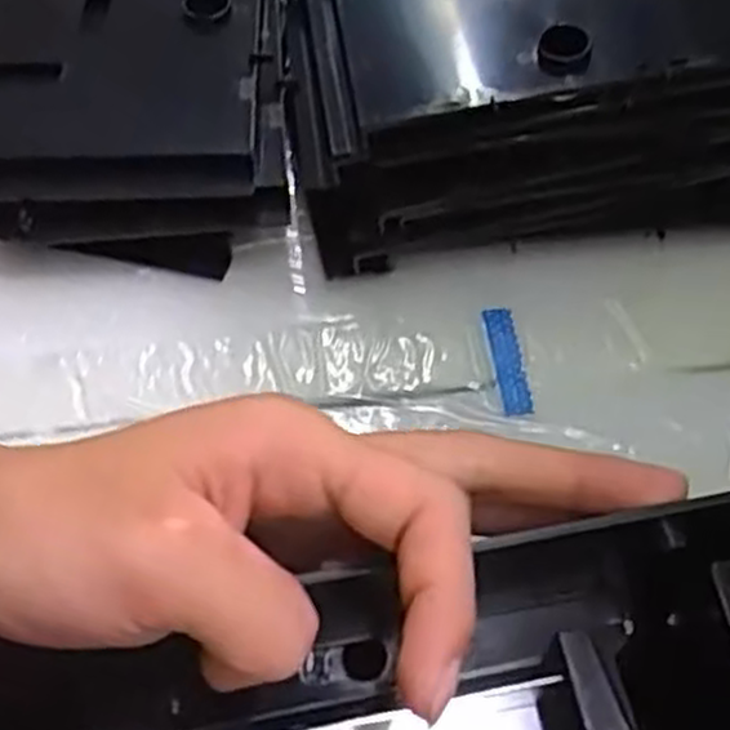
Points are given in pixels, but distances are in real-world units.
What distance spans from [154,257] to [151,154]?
0.044 meters

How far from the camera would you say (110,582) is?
0.601 ft

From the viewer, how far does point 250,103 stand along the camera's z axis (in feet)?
1.299

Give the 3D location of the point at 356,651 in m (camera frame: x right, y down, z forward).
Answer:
(-0.002, 0.069, 0.236)

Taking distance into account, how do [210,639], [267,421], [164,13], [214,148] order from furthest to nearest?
[164,13]
[214,148]
[267,421]
[210,639]

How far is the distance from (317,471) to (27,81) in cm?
28.0

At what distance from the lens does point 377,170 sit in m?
0.377

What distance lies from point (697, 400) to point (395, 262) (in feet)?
0.442

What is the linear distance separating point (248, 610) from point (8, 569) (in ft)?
0.152

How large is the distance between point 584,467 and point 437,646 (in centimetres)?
6.4

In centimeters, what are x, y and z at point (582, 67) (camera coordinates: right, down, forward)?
(8.1, -11.1, 36.3)

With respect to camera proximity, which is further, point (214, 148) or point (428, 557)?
point (214, 148)

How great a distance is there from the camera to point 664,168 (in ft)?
1.274

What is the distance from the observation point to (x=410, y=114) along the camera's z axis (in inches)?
14.27

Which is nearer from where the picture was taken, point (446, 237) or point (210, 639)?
point (210, 639)

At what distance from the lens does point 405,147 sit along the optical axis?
36.9cm

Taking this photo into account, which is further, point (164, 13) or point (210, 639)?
point (164, 13)

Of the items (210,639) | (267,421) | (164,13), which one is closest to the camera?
(210,639)

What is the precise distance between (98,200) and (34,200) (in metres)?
0.024

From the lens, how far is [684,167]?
1.279ft

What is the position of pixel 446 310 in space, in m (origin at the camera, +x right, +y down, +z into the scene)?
(0.034, -0.022, 0.400)

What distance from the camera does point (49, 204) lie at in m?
0.390

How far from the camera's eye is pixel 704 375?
0.390 m
